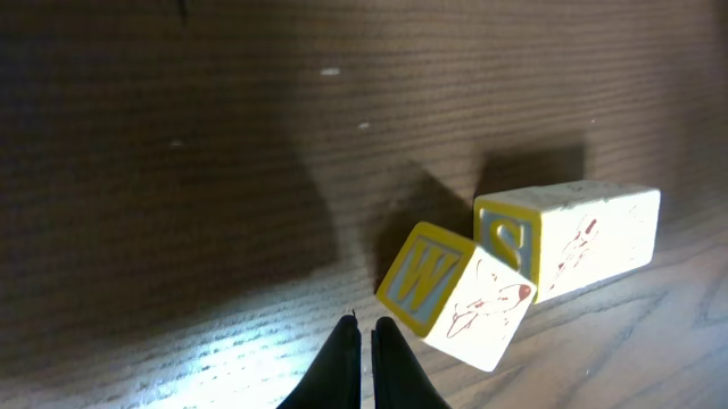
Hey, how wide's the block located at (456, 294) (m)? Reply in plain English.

The block located at (456, 294) is approximately 0.029m in width.

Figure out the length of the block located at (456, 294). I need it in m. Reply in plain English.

Along its longest axis, the block located at (456, 294) measures 0.040m.

